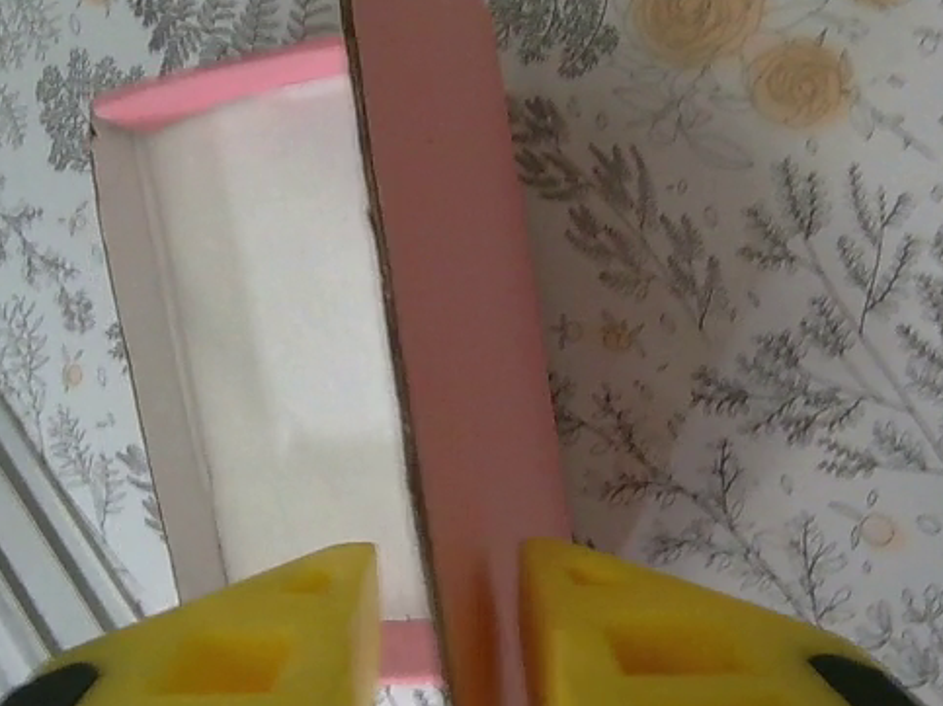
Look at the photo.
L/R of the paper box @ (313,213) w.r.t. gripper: left
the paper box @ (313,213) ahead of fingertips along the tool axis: 0.200 m
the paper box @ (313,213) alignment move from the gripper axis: 0.046 m to the left / 0.024 m down
